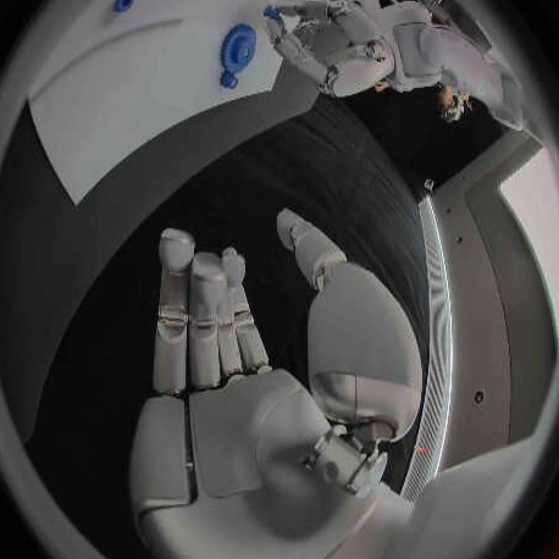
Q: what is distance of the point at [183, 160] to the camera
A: 0.224 m
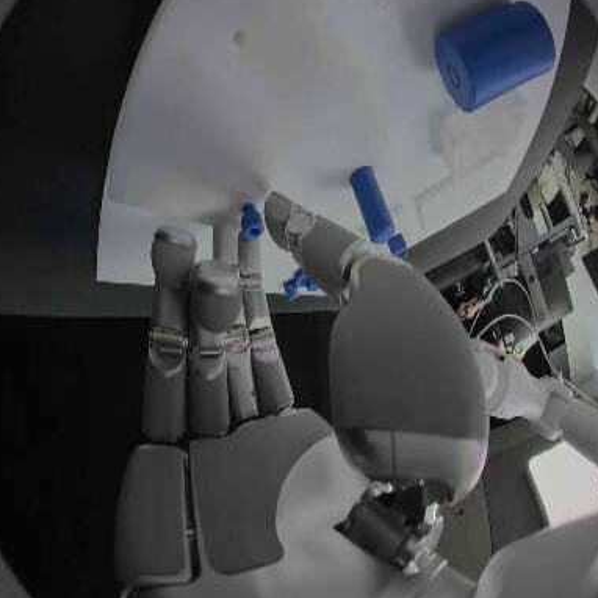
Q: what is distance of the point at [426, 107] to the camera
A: 0.093 m
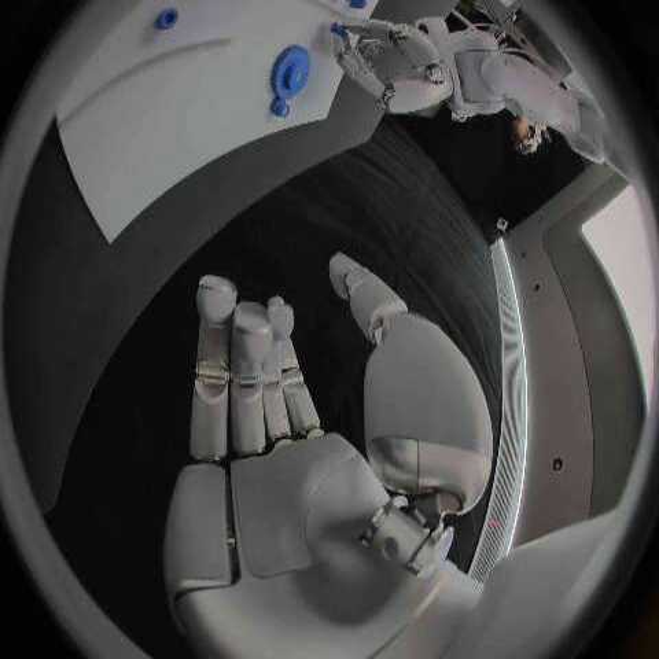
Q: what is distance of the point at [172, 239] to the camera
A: 0.185 m
